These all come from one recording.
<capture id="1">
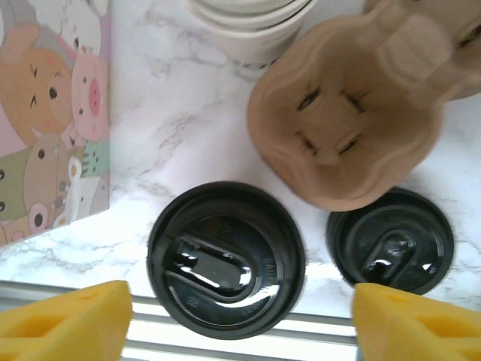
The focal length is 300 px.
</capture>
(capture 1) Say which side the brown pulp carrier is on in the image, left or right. right
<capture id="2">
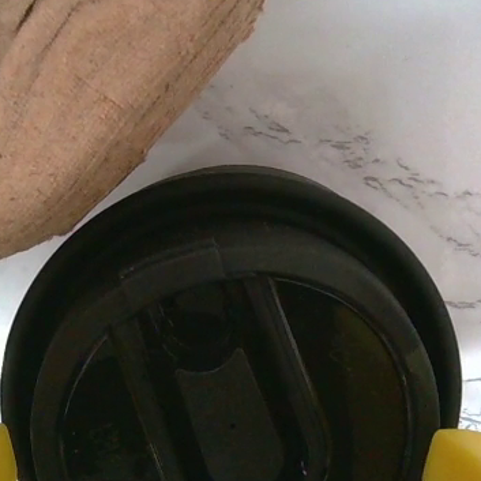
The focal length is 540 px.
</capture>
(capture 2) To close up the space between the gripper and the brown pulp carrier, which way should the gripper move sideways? left
